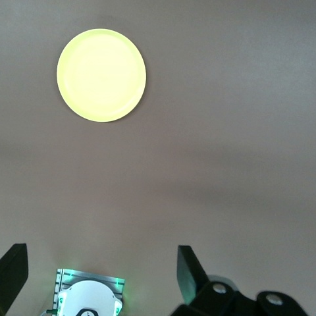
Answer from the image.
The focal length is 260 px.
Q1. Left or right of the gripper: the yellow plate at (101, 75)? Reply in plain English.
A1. Relative to the gripper, the yellow plate at (101, 75) is on the left.

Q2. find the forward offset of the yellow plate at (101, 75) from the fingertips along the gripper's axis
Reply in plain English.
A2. Measured along the approach axis, the fingertips are short of the yellow plate at (101, 75) by 40.2 cm.

